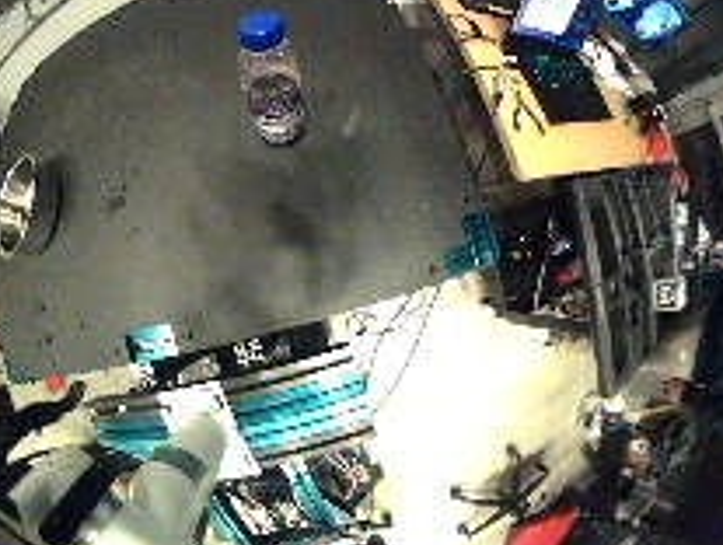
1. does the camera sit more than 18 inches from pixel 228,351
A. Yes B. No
A
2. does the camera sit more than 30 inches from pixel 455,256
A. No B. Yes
A
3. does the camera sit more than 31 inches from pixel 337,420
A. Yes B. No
B
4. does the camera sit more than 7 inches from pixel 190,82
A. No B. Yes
B
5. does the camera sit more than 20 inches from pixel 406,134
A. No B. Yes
A
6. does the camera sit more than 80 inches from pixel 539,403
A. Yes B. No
B
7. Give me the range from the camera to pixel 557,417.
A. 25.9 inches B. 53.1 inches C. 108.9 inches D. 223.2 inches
B
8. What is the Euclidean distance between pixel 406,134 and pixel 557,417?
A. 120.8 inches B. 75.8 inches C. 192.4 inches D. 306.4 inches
B
